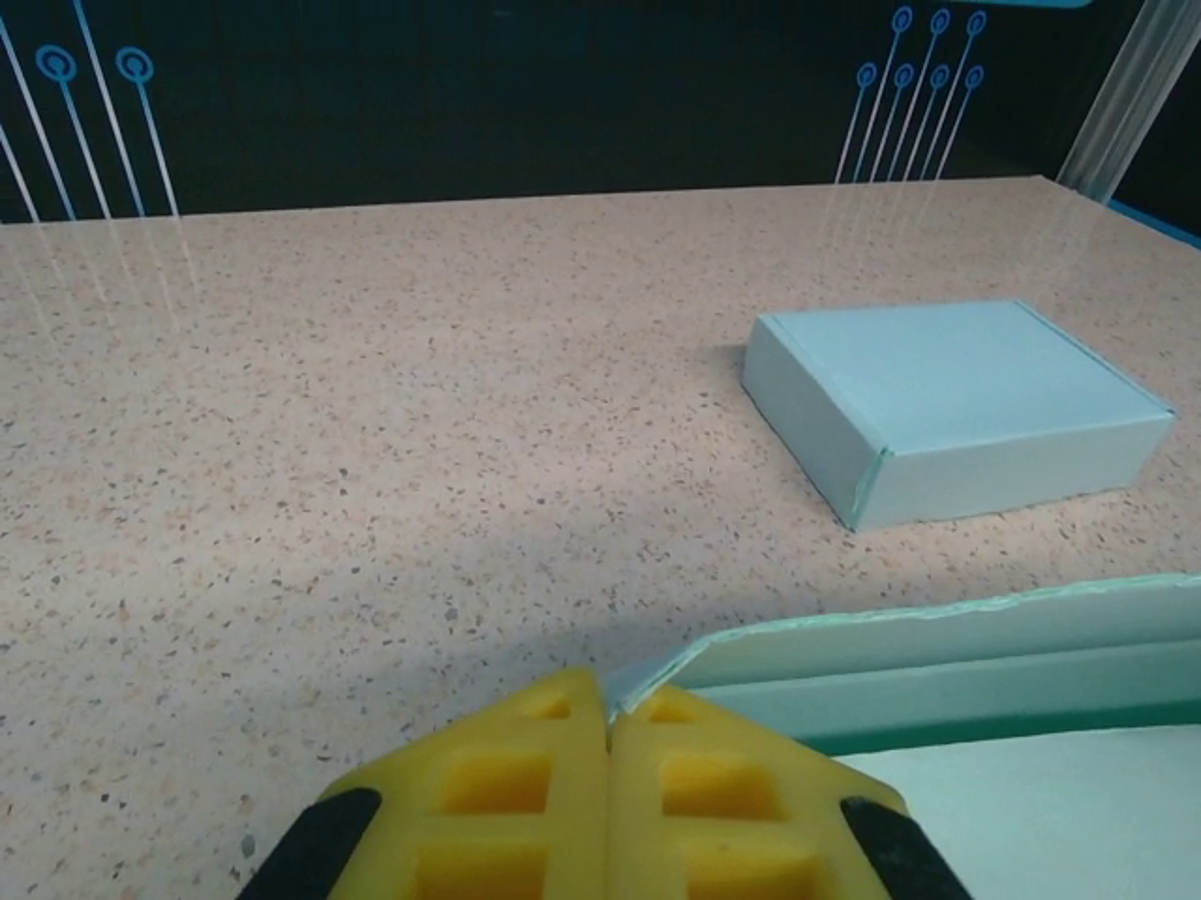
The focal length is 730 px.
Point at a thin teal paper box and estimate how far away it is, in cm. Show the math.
Position in the image: (948, 411)
Endpoints: (770, 424), (1162, 402)
Size in the image = √((1162 - 770)² + (424 - 402)²) = 393 px
Real size ≈ 16.6 cm
Depth = focal length × real size / size in the image = 730 × 16.6 / 393 = 30.8 cm
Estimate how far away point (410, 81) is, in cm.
45.6
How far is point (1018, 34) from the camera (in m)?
0.591
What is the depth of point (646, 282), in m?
0.443
